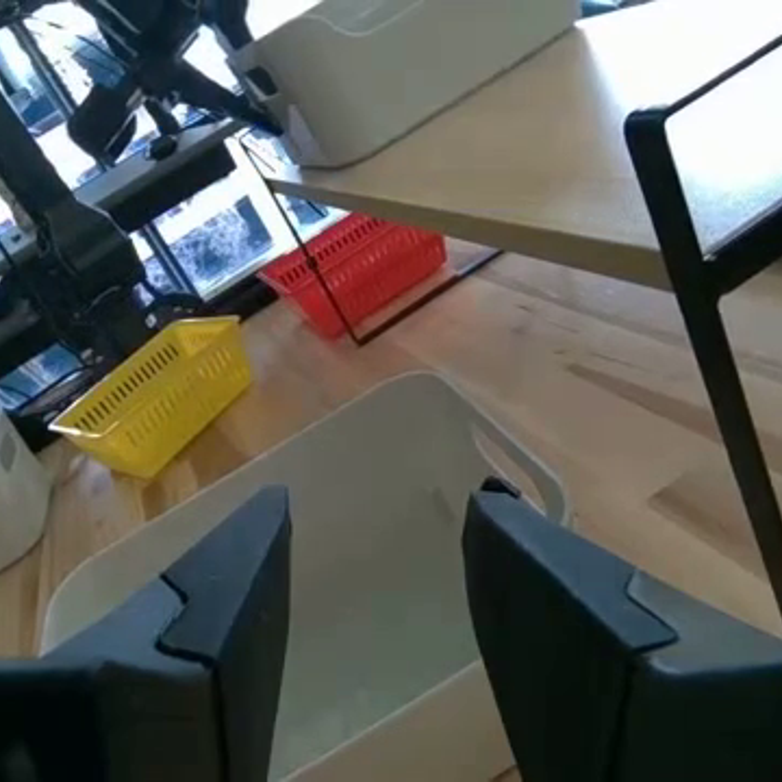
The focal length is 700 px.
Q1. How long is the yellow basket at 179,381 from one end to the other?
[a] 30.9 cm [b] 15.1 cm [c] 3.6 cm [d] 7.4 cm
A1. b

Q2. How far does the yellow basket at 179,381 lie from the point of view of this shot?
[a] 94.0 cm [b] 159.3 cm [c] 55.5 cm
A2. c

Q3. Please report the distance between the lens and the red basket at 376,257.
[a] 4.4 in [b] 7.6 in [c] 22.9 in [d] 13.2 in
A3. c

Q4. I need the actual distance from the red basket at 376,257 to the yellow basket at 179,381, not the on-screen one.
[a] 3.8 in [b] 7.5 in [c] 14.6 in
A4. b

